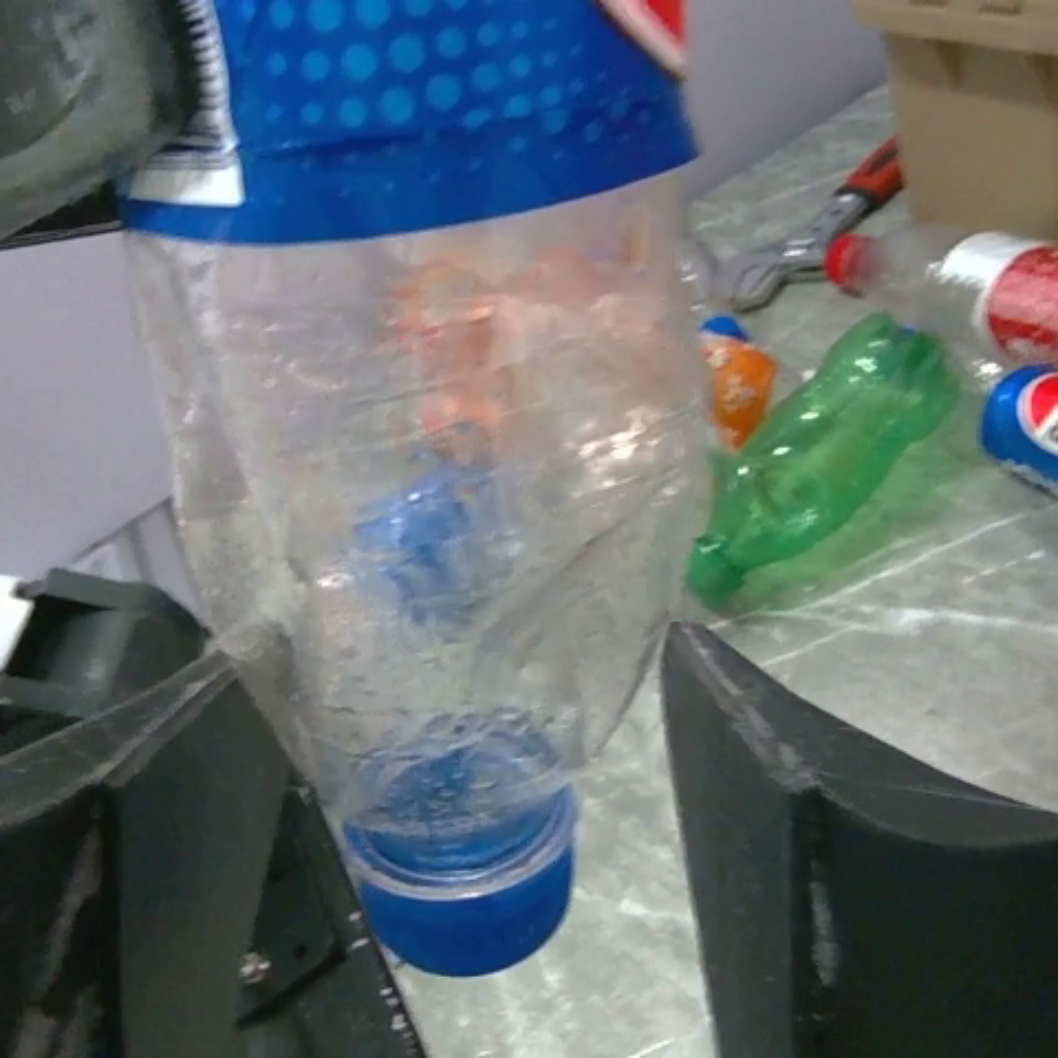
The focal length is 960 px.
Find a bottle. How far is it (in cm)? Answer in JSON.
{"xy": [810, 468], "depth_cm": 42.7}
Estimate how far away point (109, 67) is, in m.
0.08
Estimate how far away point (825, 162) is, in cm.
69.9
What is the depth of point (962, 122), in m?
0.48
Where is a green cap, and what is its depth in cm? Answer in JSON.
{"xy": [713, 574], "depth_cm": 43.9}
